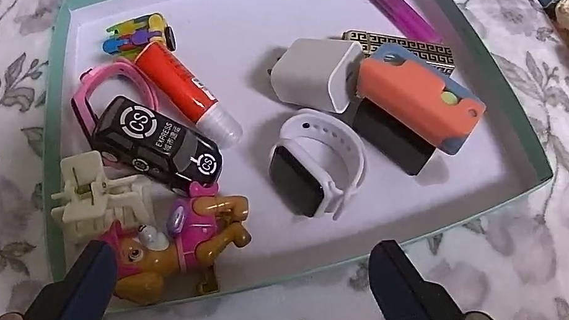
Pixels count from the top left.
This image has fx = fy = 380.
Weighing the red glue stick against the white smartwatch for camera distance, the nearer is the white smartwatch.
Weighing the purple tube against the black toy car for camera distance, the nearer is the black toy car.
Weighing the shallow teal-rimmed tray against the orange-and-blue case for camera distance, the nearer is the orange-and-blue case.
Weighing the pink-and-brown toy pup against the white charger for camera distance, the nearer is the pink-and-brown toy pup.
